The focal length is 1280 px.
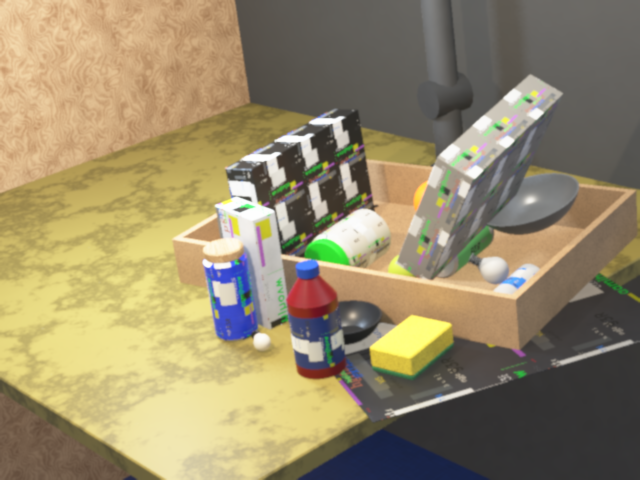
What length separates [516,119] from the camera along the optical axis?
1.772 meters

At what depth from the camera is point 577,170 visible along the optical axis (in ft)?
7.347

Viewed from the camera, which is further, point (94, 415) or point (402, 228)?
point (402, 228)

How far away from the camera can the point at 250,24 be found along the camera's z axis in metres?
2.814

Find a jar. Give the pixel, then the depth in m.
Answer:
(352, 241), 1.915 m

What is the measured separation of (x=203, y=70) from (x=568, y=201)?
1128 millimetres

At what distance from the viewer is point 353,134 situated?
2096 millimetres

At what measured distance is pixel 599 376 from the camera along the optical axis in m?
2.375

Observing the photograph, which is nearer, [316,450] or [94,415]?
[316,450]

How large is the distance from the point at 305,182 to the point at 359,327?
304 millimetres

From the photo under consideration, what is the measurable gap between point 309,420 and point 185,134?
1278mm

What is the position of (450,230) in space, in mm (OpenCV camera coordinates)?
(176, -13, 1720)

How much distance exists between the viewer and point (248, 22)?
2817 millimetres

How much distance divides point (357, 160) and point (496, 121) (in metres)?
0.398

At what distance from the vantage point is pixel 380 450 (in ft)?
9.479

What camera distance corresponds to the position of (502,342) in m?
1.701

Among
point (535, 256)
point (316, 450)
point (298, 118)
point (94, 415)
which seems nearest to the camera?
point (316, 450)

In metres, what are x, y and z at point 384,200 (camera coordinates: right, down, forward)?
(0.113, -0.069, 2.232)
